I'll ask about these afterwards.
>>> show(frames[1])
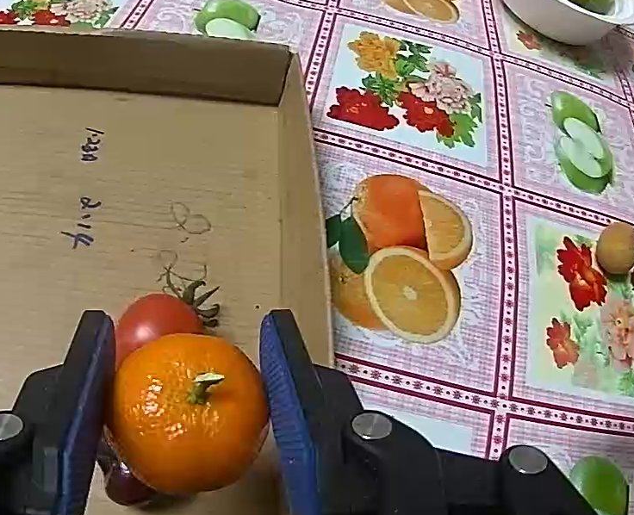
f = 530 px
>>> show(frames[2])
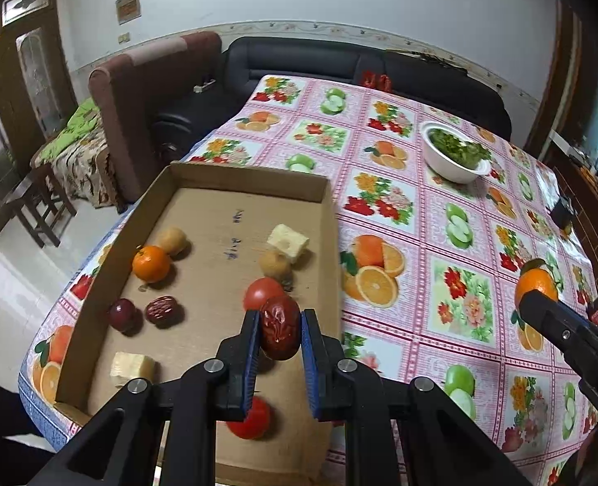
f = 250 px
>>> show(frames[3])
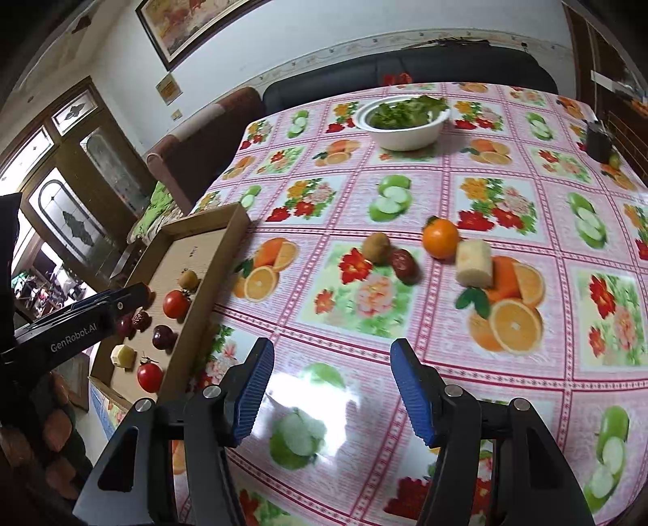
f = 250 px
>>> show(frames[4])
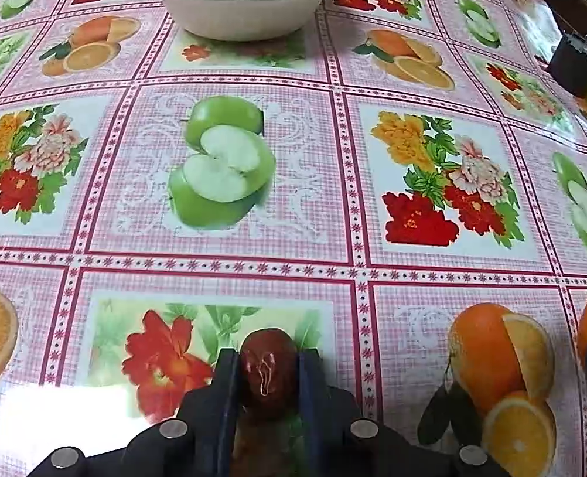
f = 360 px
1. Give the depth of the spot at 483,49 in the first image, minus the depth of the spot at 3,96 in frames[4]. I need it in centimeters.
16.2
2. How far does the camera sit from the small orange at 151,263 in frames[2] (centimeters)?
19.7
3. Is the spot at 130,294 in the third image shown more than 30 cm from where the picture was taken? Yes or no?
No.
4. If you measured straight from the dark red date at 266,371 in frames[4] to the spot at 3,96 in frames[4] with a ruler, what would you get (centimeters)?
26.2
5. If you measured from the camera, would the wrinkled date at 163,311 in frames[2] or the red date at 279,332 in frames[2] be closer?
red date
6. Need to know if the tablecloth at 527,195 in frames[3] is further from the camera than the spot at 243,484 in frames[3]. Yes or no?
Yes.
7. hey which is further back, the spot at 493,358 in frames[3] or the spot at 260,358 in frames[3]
spot at 493,358 in frames[3]
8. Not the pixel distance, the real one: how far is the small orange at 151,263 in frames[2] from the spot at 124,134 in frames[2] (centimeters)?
119.2
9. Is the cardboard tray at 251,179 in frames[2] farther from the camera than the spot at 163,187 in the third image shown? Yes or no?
No.
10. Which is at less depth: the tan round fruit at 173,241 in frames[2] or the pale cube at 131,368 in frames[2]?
pale cube
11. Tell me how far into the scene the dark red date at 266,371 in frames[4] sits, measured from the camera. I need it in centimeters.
10.8
